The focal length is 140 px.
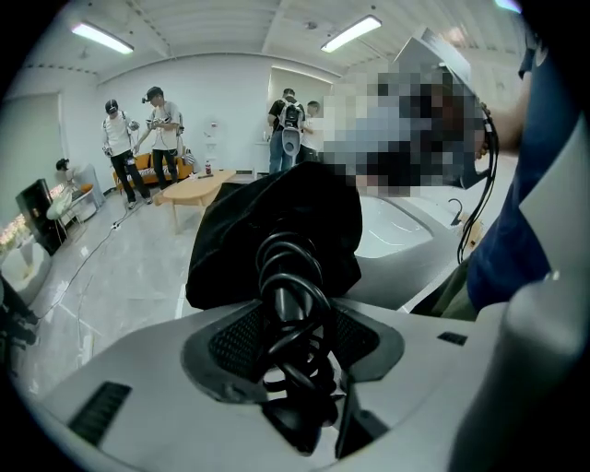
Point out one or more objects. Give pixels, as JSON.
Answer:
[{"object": "bag", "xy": [276, 221]}]

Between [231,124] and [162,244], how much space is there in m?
2.789

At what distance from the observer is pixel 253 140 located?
277.6 cm

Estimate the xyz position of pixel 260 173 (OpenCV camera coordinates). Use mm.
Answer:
(-727, -1362, 3040)

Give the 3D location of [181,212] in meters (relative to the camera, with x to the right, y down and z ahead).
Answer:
(-1.490, -0.270, 1.579)

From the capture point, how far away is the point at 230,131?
249.3 centimetres

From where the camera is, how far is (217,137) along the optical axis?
243.9 centimetres

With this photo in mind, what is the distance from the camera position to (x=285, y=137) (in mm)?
1974

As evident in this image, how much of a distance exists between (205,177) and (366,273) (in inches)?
69.71

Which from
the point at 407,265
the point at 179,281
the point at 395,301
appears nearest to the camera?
the point at 395,301

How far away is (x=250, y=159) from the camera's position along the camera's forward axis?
300.2 centimetres

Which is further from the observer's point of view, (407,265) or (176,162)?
(176,162)

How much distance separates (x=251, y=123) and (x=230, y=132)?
0.489m

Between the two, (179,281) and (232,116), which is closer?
(179,281)

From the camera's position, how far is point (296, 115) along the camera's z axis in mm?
1795

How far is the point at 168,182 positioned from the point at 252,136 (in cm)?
203.4

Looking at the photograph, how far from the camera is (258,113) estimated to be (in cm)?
246.2

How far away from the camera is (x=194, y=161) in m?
2.508
